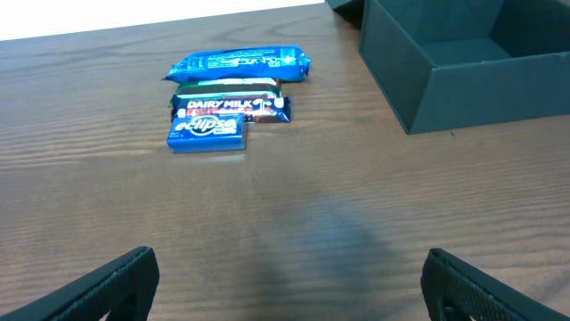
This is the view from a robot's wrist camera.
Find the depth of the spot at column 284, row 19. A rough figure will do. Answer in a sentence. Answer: From where the picture was taken, the spot at column 284, row 19 is about 52 cm away.
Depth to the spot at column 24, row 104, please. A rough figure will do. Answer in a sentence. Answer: The range from the camera to the spot at column 24, row 104 is 39 cm.
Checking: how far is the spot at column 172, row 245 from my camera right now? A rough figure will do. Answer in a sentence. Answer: The range from the camera to the spot at column 172, row 245 is 24 cm.
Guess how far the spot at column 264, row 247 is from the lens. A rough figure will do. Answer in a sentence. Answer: The depth of the spot at column 264, row 247 is 23 cm.
